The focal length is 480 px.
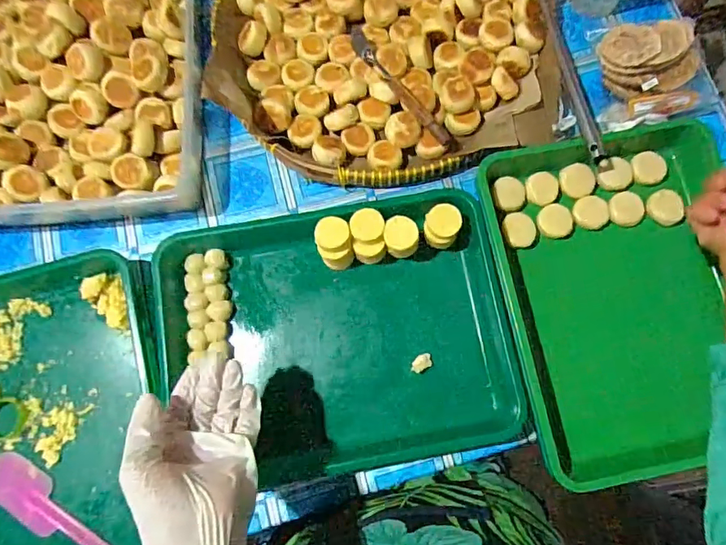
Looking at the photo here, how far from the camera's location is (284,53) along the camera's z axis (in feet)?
1.96

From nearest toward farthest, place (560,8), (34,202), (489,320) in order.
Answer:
(489,320), (34,202), (560,8)

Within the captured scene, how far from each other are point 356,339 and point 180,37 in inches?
15.87

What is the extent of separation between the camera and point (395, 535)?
33.9cm

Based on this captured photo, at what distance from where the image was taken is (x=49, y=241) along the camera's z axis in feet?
1.89

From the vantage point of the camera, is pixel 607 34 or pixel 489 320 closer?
pixel 489 320

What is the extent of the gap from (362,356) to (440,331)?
0.09 m

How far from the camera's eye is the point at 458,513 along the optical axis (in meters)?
0.37

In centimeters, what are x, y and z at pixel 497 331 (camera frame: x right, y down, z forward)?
(14.4, 6.3, 49.4)

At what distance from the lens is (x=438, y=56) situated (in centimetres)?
59.1

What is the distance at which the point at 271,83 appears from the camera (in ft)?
1.92

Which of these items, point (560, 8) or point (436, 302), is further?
point (560, 8)

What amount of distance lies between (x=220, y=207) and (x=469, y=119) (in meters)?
0.31

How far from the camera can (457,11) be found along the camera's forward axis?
1.925 ft

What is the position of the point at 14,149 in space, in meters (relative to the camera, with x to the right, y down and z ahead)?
(-0.387, -0.137, 0.566)

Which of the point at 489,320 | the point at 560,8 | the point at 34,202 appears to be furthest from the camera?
the point at 560,8

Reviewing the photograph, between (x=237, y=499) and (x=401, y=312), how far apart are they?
0.26 metres

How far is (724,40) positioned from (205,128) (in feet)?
4.71

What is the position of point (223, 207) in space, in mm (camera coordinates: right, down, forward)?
(-163, -77, 576)

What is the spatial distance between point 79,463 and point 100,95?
40.2 cm

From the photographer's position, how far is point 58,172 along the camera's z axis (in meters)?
0.56

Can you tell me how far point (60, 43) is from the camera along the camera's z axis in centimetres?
58.1
